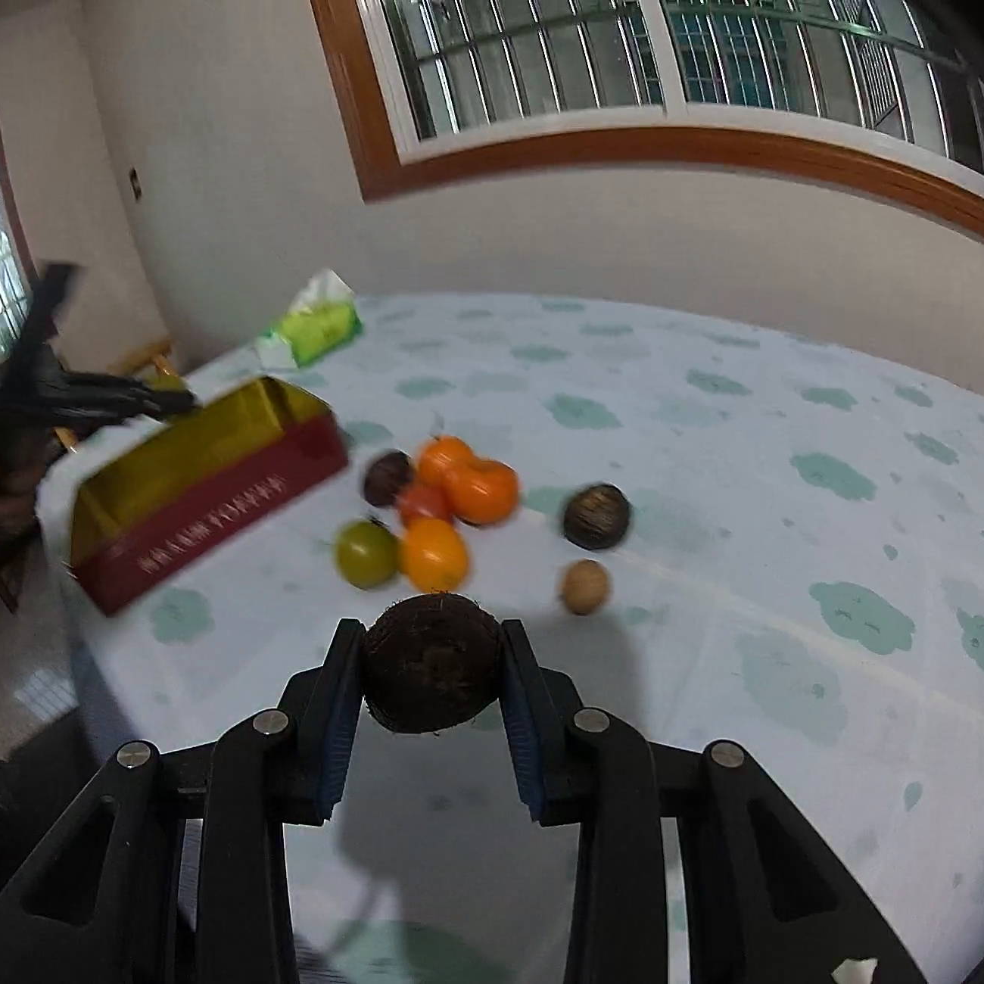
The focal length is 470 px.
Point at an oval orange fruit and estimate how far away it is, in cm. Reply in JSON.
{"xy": [434, 558], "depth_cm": 22.4}
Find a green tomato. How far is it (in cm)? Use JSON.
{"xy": [367, 548], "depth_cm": 23.6}
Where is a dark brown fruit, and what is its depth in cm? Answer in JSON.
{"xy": [431, 654], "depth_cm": 10.1}
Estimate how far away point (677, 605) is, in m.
0.20
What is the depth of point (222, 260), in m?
1.58
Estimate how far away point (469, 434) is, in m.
0.36
